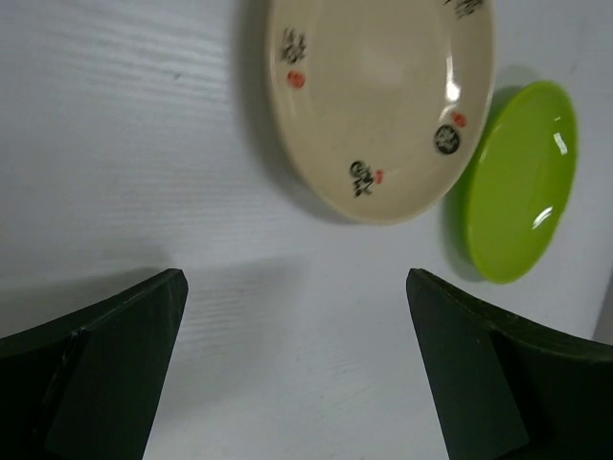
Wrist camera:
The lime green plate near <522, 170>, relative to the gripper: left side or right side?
right

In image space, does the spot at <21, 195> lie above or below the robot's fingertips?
above

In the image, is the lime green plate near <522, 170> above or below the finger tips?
above

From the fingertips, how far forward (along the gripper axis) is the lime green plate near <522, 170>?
13.8 cm

